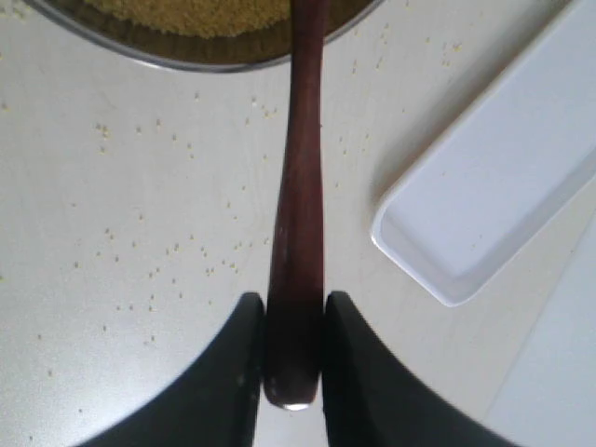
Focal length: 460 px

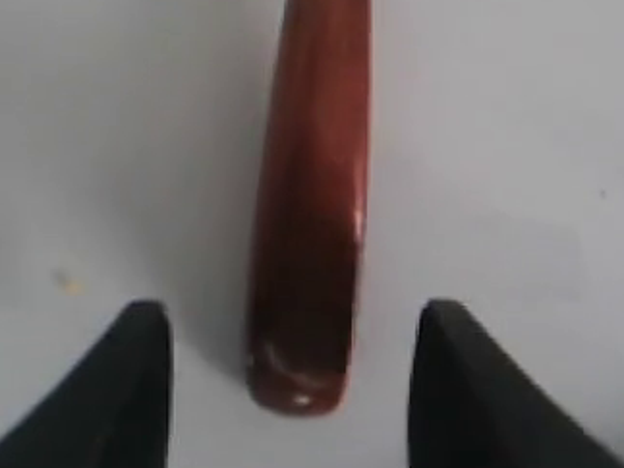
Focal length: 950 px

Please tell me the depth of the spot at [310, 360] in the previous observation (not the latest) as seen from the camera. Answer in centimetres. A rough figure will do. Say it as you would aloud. Ten centimetres
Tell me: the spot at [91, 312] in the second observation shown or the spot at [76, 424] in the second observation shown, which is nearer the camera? The spot at [76, 424] in the second observation shown
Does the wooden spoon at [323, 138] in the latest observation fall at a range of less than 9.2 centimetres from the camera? No
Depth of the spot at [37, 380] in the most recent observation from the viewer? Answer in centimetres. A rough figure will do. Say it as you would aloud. Fourteen centimetres
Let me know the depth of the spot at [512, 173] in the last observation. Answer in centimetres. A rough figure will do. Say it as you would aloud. Fourteen centimetres
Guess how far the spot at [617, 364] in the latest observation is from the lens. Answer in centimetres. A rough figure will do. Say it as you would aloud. Fifteen centimetres
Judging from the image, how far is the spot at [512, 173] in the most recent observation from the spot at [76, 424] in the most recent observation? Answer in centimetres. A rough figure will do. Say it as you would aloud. Eight centimetres
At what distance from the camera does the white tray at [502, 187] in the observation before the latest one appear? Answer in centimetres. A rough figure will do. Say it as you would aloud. Thirty-six centimetres
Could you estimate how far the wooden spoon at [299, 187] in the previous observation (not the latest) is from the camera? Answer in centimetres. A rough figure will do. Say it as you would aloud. Eleven centimetres
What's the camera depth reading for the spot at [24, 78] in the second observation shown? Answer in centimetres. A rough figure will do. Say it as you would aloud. Thirteen centimetres
